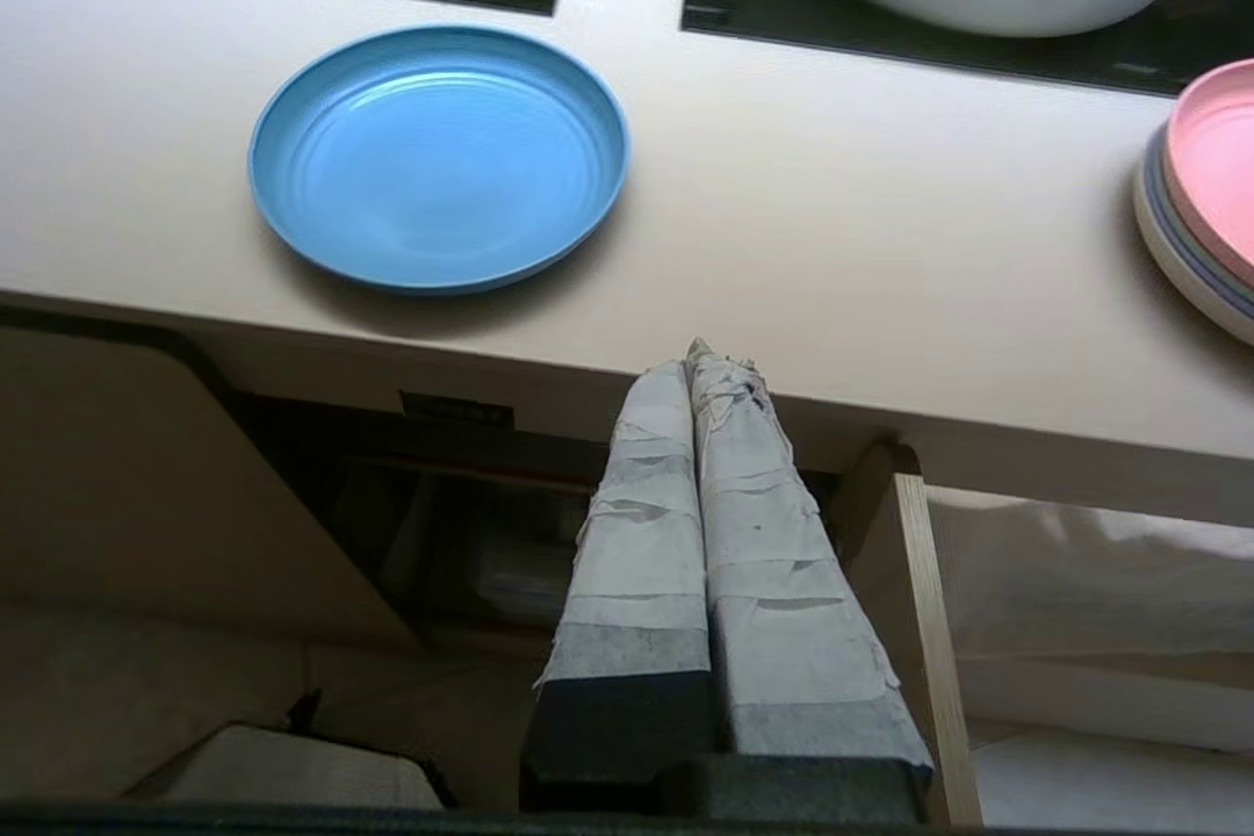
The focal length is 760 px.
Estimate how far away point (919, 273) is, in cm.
40.8
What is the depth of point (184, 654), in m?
1.252
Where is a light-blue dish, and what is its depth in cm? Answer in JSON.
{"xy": [442, 146], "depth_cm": 42.5}
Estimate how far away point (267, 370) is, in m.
0.409
